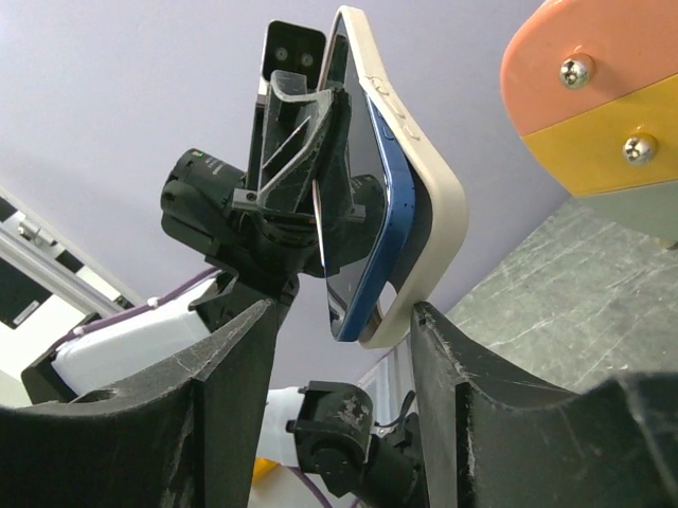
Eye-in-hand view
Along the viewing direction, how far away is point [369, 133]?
roughly 15.0 cm
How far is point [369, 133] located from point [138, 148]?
roughly 66.8 cm
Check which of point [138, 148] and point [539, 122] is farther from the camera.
point [138, 148]
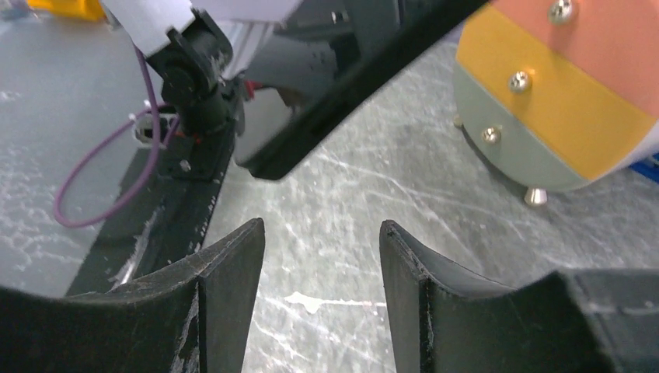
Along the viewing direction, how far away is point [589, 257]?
roughly 37.8 cm
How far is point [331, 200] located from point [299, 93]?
roughly 29.8 cm
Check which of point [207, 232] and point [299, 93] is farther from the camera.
point [207, 232]
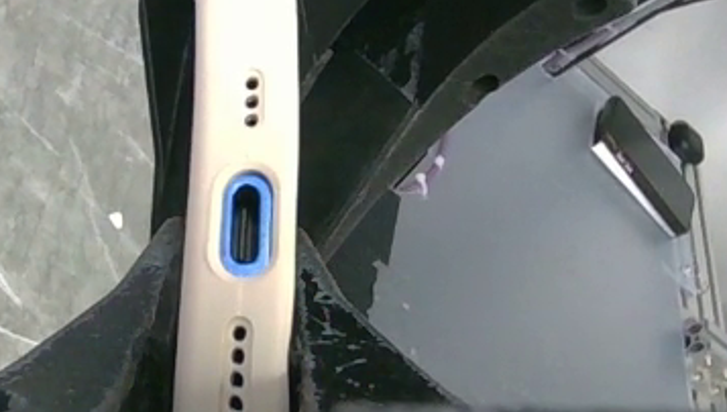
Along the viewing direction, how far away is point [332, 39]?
roughly 19.4 cm
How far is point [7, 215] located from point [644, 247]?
roughly 67.3 cm
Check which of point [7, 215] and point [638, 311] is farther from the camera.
point [638, 311]
